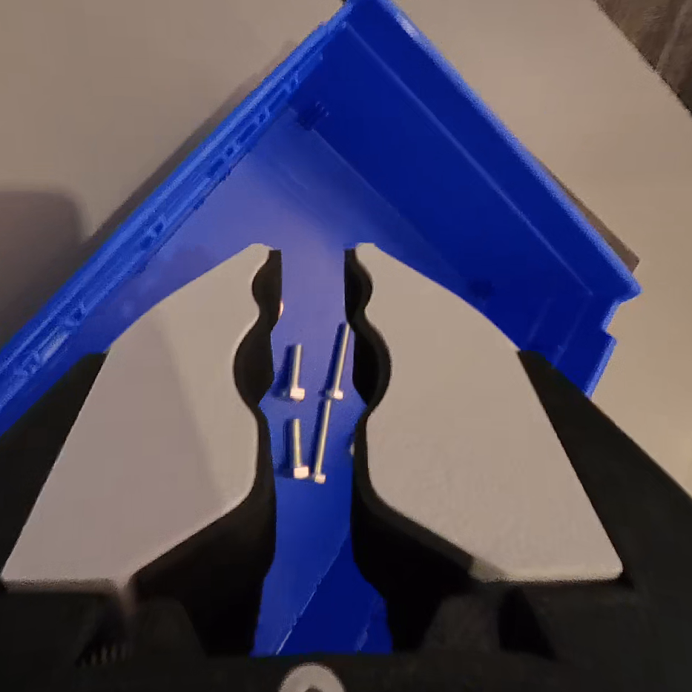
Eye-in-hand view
Estimate how far from the lens the spot at pixel [169, 145] is. [cm]

It's roughly 31.0 centimeters from the lens.

Estimate how far from the lens the spot at pixel [535, 394] is. [cm]

It's roughly 9.0 centimeters from the lens.

Estimate how far from the lens the spot at pixel [412, 182] is. [cm]

It's roughly 34.3 centimeters from the lens.

Estimate how far from the lens the spot at pixel [349, 288] is. [cm]

It's roughly 12.3 centimeters from the lens.

Estimate how far from the lens the spot at pixel [421, 448] is. [cm]

It's roughly 8.2 centimeters from the lens.

Estimate how far from the lens the spot at pixel [180, 627] is. [cm]

It's roughly 6.1 centimeters from the lens.

How far is the spot at pixel [180, 627] to the spot at pixel [421, 448], in cm?

~3.6 centimeters

camera to the spot at pixel [291, 607] distance pls
[cm]

Approximately 33.4 centimeters.

